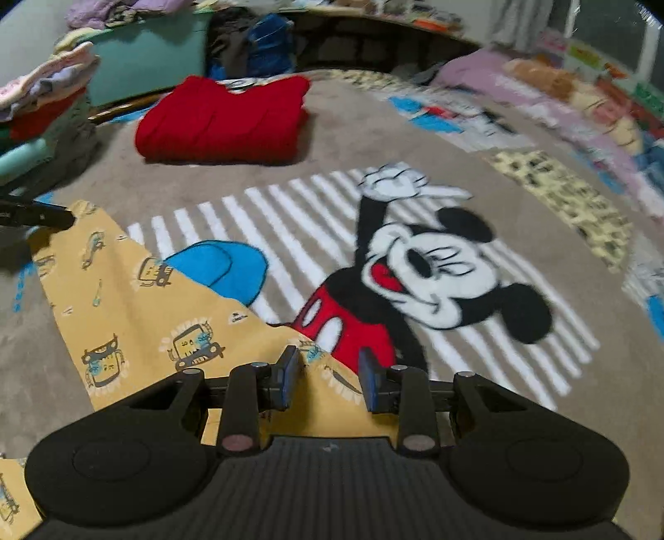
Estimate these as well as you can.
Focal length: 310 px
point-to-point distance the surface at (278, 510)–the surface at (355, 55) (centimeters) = 199.3
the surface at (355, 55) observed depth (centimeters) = 148.1
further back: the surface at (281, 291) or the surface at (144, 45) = surface at (144, 45)
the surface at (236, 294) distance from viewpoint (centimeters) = 19.4
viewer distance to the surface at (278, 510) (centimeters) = 3.8
